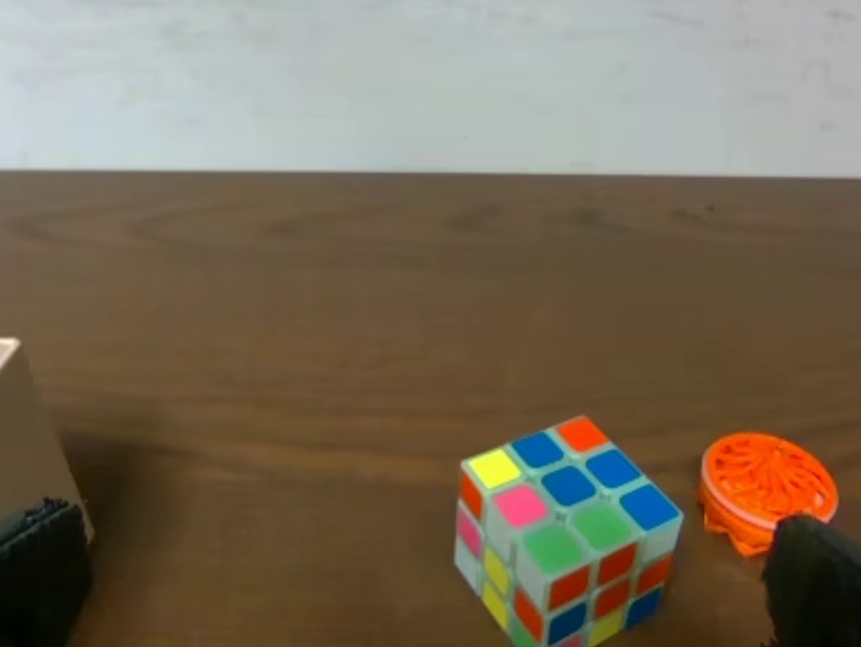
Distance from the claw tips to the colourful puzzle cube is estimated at 0.151 meters.
